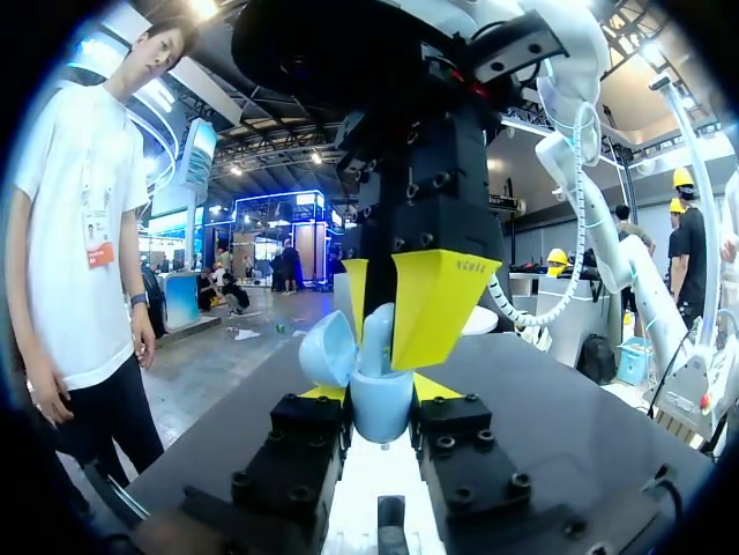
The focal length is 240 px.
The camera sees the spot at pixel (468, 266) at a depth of 57 mm.
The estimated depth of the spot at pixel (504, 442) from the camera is 223 mm.
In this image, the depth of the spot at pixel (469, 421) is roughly 64 mm.
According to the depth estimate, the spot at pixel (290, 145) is 5028 mm from the camera.
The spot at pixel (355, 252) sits 97 mm from the camera.
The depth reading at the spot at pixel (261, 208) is 5675 mm.
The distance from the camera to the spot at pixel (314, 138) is 5019 mm.
